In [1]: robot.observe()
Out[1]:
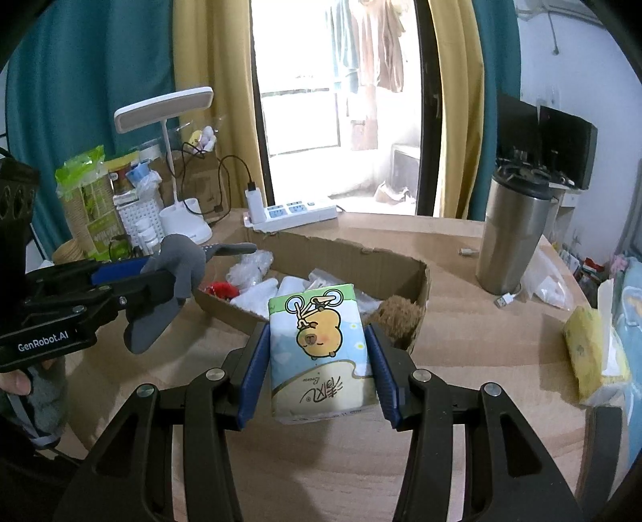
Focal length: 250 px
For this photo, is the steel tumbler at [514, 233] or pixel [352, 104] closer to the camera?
the steel tumbler at [514, 233]
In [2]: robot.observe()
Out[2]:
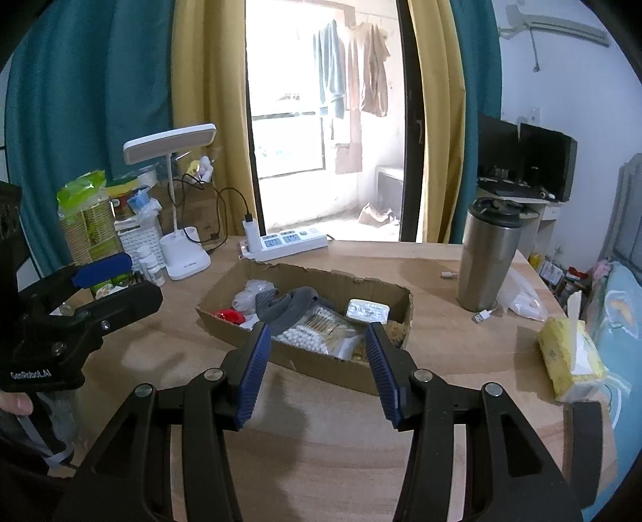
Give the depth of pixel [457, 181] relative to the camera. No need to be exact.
884mm
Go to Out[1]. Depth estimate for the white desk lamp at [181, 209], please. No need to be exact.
451mm
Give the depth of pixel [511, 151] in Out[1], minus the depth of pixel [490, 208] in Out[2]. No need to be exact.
754mm
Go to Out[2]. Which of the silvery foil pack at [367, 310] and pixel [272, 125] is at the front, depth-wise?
the silvery foil pack at [367, 310]
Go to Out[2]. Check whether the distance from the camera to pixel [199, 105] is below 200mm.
no
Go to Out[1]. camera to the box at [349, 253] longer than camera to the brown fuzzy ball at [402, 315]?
yes
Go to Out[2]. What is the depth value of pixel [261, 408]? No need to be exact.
238mm
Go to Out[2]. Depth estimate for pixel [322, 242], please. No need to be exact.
548mm
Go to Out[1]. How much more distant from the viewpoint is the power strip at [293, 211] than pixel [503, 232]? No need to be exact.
249mm
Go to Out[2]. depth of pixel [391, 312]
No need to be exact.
317mm
